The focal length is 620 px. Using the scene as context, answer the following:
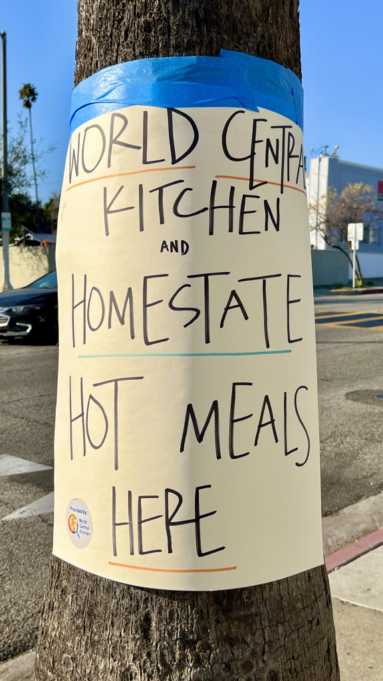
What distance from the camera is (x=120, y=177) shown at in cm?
152

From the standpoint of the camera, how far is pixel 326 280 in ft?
125

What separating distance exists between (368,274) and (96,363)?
1771 inches

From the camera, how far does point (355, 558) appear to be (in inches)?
140

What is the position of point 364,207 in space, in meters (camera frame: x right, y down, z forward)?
(10.40, -7.97, 37.19)

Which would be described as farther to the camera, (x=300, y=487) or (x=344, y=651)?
(x=344, y=651)

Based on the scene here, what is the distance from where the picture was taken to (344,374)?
29.0 ft

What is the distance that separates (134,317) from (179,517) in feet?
1.61

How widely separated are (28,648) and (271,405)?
1.96 meters

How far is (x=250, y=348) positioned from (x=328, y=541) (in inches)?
109

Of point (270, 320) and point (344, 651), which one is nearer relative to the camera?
point (270, 320)

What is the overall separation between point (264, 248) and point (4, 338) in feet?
36.8

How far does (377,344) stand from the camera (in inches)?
465

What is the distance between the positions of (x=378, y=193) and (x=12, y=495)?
44875 millimetres

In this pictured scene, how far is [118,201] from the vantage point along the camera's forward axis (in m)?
1.52

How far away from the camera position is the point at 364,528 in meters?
4.05

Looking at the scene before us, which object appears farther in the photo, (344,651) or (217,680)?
(344,651)

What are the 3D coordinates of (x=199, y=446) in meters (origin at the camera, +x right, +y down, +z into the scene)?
(0.02, 0.25, 1.48)

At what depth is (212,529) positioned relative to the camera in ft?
4.87

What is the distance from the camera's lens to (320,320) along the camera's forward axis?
16250 millimetres

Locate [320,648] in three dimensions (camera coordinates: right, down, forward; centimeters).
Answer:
(35, 83, 167)
